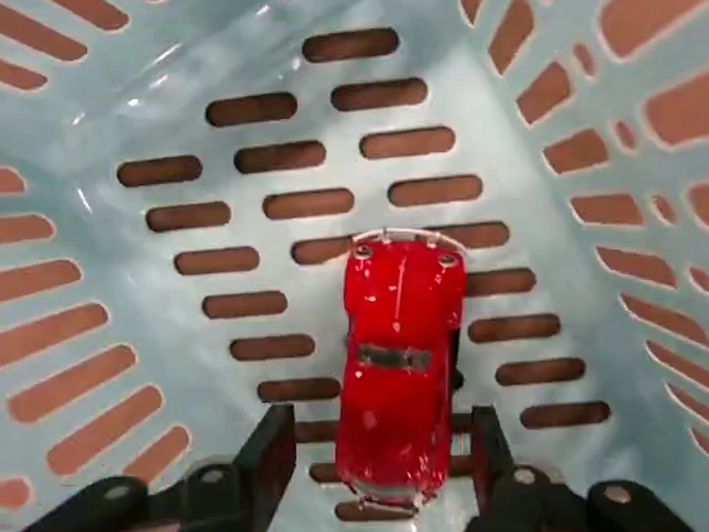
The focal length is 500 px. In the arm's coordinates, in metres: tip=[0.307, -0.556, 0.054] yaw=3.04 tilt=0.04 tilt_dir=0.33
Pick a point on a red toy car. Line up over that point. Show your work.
Red toy car: pixel (397, 370)
Where the gripper would land: (388, 411)
Error right in the image ≈ 0.004 m
Error up in the image ≈ 0.014 m
Image right, in the arm's axes = (cos(yaw), sin(yaw)) = (cos(3.04), sin(3.04)) = (-0.995, 0.101)
Image up, in the arm's axes = (-sin(yaw), cos(yaw)) = (-0.101, -0.995)
Move = error right × image right + error up × image up = 0.004 × (-0.995, 0.101) + 0.014 × (-0.101, -0.995) = (-0.005, -0.014) m
Target = tip + move = (0.307, -0.556) + (-0.005, -0.014) = (0.302, -0.570) m
Length of the move = √((-0.005)² + (-0.014)²) = 0.015 m
Lined up already (within 0.02 m)? 0.015 < 0.02, so yes
